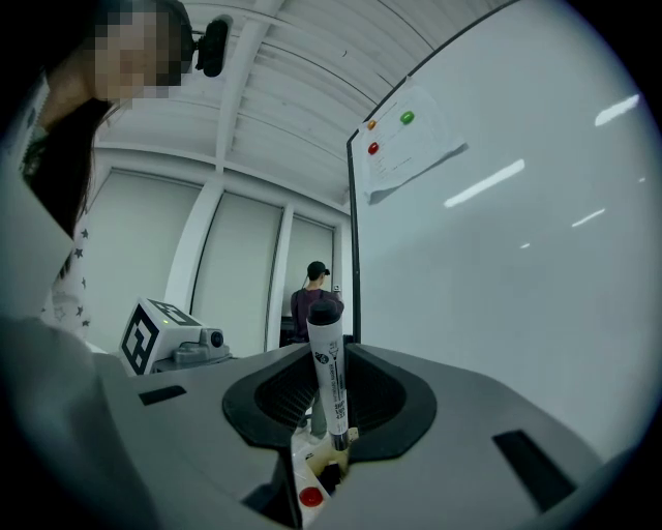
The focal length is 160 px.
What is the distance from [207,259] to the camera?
136.0 centimetres

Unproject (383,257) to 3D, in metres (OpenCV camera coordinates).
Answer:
(0.080, -0.010, 0.237)

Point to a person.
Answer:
(310,302)

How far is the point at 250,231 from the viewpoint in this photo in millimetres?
1658

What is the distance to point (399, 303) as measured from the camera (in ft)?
0.642

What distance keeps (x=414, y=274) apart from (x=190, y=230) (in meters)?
1.853

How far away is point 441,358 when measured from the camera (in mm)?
132

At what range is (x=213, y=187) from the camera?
56.21 inches

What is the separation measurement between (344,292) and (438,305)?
1.832 m

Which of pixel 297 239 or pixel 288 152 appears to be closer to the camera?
pixel 288 152

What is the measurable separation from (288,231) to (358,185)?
1.581 meters

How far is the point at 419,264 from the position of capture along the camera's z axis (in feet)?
0.594

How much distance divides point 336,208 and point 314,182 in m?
0.446

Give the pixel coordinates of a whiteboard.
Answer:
(518, 258)

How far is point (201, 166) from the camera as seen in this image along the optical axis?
137.9 centimetres

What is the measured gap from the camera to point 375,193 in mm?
277

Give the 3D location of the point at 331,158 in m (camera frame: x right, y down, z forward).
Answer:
(-0.003, -1.197, 1.596)

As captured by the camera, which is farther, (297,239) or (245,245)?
(297,239)

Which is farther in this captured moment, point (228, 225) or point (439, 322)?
point (228, 225)
